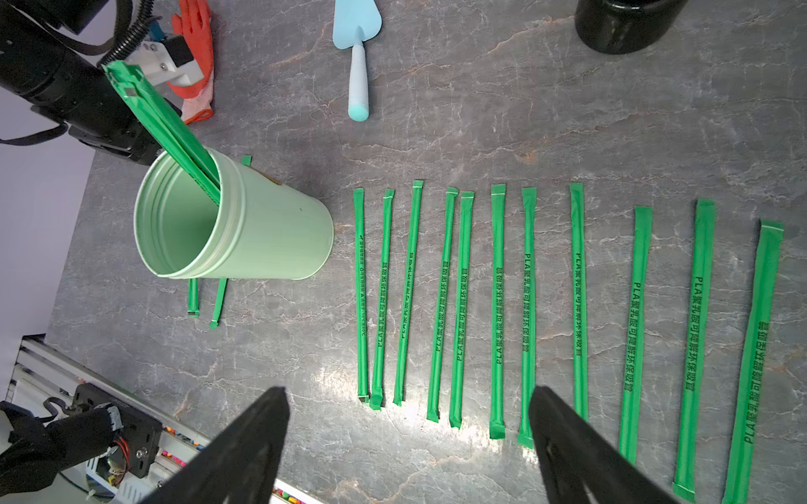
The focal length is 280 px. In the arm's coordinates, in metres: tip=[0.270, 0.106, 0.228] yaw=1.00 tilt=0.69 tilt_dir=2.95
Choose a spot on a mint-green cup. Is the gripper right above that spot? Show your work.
Mint-green cup: pixel (265, 235)
Going straight down, the gripper lands at: (465, 331)
Gap right in the image ≈ -0.176 m
Gap up in the image ≈ 0.085 m
Image right, in the arm's axes = (cos(yaw), sin(yaw)) = (cos(1.00), sin(1.00)) = (0.540, 0.841)
Image up, in the arm's axes = (-sin(yaw), cos(yaw)) = (-0.841, 0.540)
Move = gap right · image right + gap up · image up = -0.176 · (0.540, 0.841) + 0.085 · (-0.841, 0.540) = (-0.167, -0.102) m
Target = tip + move = (0.270, 0.106) + (-0.167, -0.102) = (0.103, 0.004) m
Length of the move = √((-0.167)² + (-0.102)²) = 0.196 m
Lined up (within 0.02 m)? 0.196 ≥ 0.02, so no
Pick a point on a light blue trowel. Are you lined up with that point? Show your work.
Light blue trowel: pixel (357, 18)
Going straight down, the gripper lands at: (465, 331)
Gap right in the image ≈ -0.133 m
Gap up in the image ≈ 0.379 m
Image right, in the arm's axes = (cos(yaw), sin(yaw)) = (cos(1.00), sin(1.00)) = (0.540, 0.841)
Image up, in the arm's axes = (-sin(yaw), cos(yaw)) = (-0.841, 0.540)
Move = gap right · image right + gap up · image up = -0.133 · (0.540, 0.841) + 0.379 · (-0.841, 0.540) = (-0.391, 0.093) m
Target = tip + move = (0.270, 0.106) + (-0.391, 0.093) = (-0.121, 0.199) m
Length of the move = √((-0.391)² + 0.093²) = 0.402 m
Lined up (within 0.02 m)? 0.402 ≥ 0.02, so no
